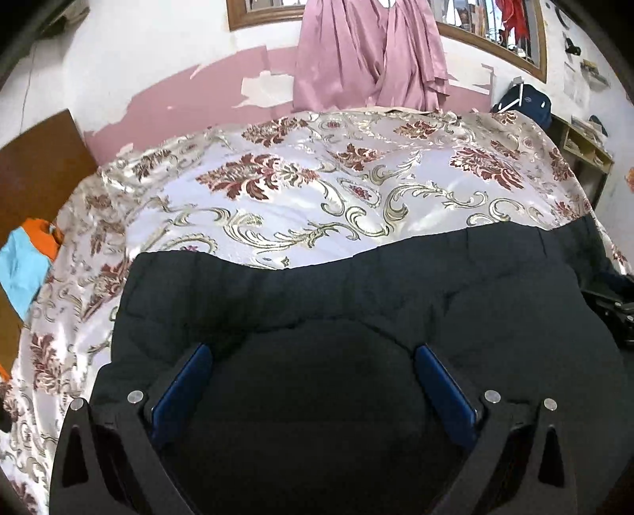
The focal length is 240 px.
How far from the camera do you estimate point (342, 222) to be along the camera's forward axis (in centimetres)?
32.5

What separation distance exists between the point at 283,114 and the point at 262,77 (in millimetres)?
203

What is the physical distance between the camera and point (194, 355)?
3.73 inches

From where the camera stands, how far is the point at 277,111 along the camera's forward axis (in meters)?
0.863

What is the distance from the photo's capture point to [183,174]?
38.0cm

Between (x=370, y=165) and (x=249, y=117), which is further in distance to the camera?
(x=249, y=117)

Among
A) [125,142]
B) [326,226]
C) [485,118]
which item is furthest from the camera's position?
[125,142]

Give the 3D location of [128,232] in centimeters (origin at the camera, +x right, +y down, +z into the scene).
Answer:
(-30.1, -7.2, 31.0)

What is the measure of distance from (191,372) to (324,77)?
1057mm

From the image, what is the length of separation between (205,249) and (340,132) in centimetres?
55.7

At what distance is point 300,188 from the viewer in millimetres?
339

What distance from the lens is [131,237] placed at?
29.3cm

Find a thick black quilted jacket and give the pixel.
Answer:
[357, 309]

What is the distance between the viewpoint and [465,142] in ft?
1.895

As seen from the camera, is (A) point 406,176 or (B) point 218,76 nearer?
(A) point 406,176

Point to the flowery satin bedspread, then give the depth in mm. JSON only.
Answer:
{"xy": [317, 190], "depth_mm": 344}

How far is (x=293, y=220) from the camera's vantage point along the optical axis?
0.936 feet

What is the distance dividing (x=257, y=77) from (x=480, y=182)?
942 millimetres

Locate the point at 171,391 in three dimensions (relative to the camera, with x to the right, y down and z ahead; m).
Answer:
(-0.050, 0.041, 0.069)
